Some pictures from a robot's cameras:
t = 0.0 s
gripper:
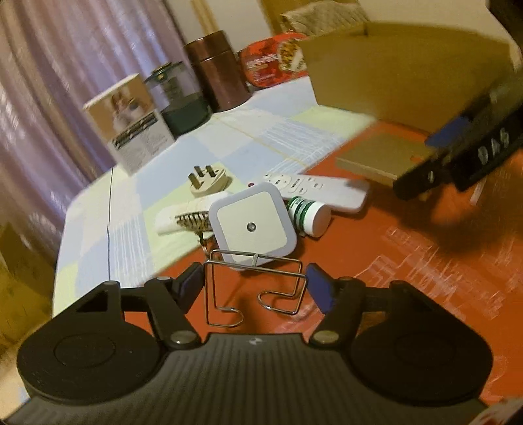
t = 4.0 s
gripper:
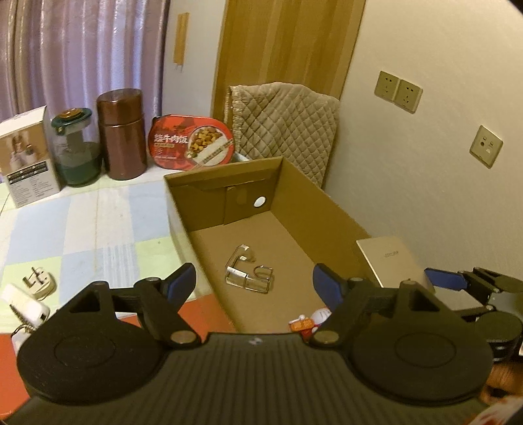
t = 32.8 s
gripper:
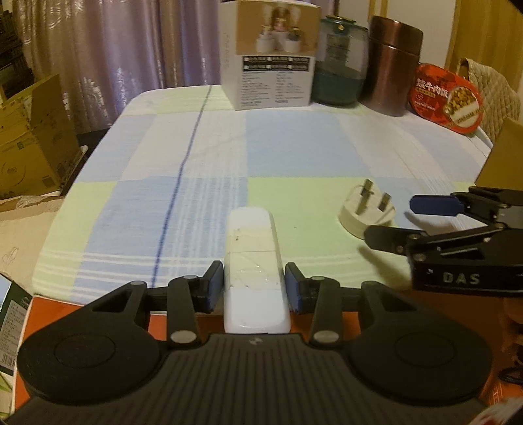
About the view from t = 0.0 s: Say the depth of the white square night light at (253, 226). 20.7 cm
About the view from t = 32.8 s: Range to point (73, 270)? 16.9 cm
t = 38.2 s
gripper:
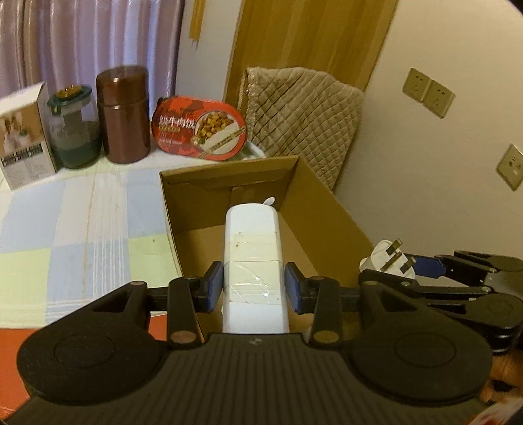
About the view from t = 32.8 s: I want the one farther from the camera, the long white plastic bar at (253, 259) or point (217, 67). Point (217, 67)
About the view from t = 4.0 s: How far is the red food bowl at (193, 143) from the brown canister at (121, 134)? 17.1 cm
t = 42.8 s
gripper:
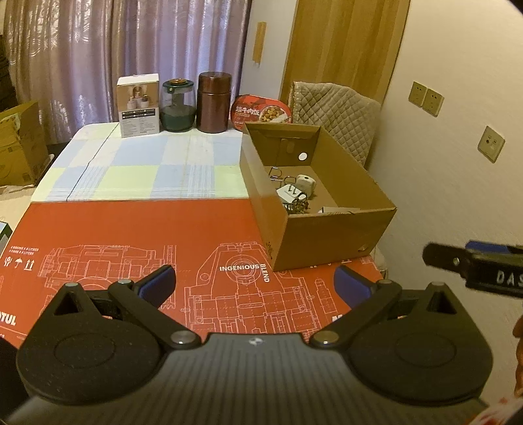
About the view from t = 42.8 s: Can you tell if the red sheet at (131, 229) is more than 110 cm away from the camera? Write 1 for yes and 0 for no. 0
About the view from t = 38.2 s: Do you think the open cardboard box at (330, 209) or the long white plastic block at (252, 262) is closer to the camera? The long white plastic block
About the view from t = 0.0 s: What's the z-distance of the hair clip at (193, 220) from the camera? 27.8 cm
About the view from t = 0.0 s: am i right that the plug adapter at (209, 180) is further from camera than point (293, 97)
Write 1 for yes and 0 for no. 0
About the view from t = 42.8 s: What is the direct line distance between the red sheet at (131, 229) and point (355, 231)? 41.9 cm
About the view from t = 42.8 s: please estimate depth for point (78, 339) 4.8 cm
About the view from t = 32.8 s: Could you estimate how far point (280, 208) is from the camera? 22.9 cm
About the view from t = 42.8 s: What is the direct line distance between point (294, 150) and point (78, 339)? 66.2 cm
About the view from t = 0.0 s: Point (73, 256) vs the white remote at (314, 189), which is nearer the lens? The white remote at (314, 189)
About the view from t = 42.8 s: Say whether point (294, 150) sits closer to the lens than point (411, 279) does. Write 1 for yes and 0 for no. 1
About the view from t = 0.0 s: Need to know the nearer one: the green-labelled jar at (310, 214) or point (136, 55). The green-labelled jar at (310, 214)
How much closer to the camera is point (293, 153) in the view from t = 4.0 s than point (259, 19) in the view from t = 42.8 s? 23.3 cm
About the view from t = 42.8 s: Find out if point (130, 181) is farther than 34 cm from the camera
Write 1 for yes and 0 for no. 1
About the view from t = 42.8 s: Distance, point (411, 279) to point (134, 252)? 102.3 cm
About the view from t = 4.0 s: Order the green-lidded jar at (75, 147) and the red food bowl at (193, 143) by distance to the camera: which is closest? The green-lidded jar
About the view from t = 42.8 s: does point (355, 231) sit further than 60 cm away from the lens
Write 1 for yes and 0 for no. 0
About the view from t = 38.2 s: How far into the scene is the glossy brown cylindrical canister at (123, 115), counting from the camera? 40.5 cm
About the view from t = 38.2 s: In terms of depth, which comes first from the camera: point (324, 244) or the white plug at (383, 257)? The white plug at (383, 257)
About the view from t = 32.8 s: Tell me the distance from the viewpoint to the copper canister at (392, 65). 34.8 cm
